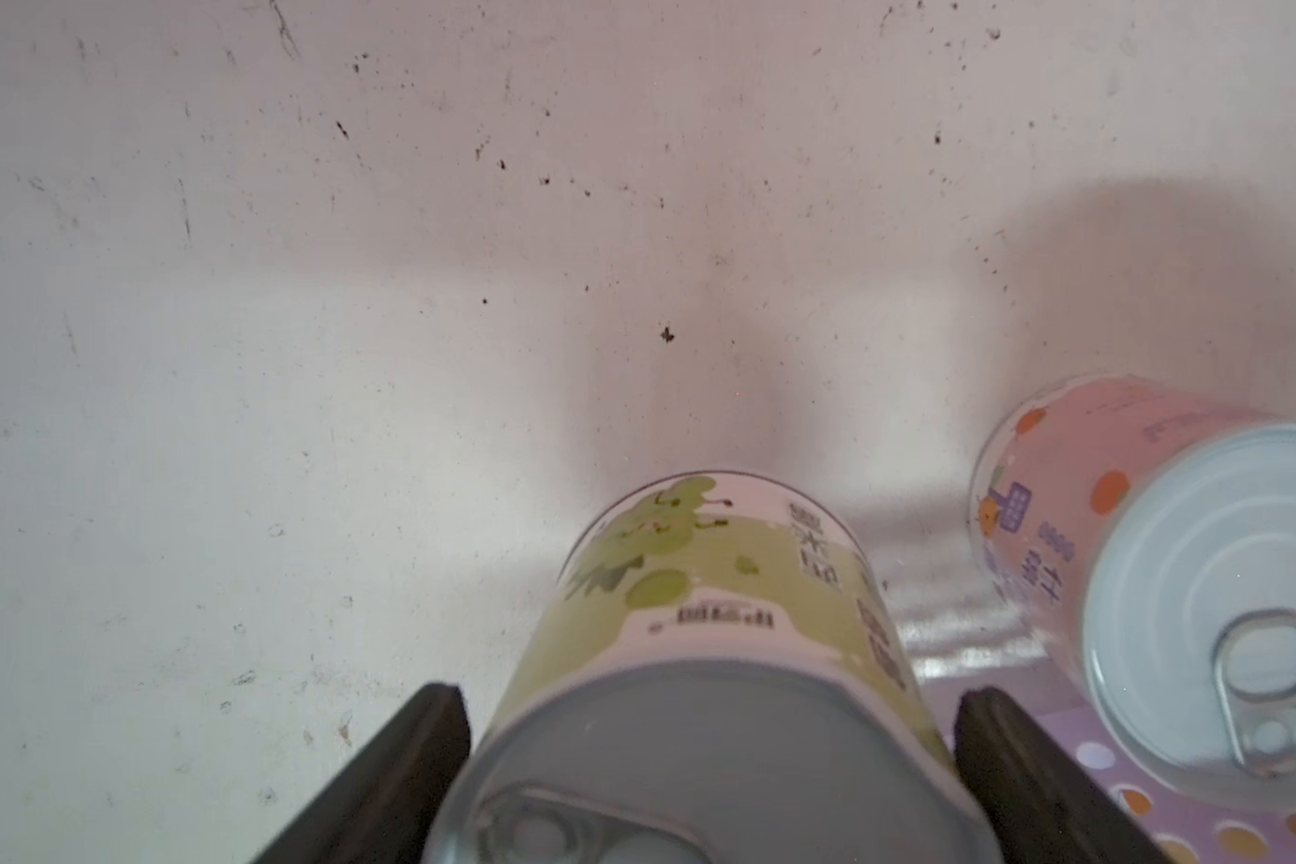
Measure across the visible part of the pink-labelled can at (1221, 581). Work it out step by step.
Actual size ≈ 7.4 cm
Edge pixels: (1172, 790), (1260, 416)
Size in pixels = √((1260 - 1172)² + (790 - 416)²) = 384 px
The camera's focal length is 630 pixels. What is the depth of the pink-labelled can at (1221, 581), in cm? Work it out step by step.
Depth = focal length · actual size / size in pixels = 630 · 7.4 / 384 = 12.1 cm
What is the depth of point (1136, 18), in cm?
16.6
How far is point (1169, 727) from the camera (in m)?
0.128
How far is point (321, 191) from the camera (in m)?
0.179
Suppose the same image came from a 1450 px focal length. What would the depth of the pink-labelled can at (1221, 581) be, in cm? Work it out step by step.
Depth = focal length · actual size / size in pixels = 1450 · 7.4 / 384 = 27.9 cm
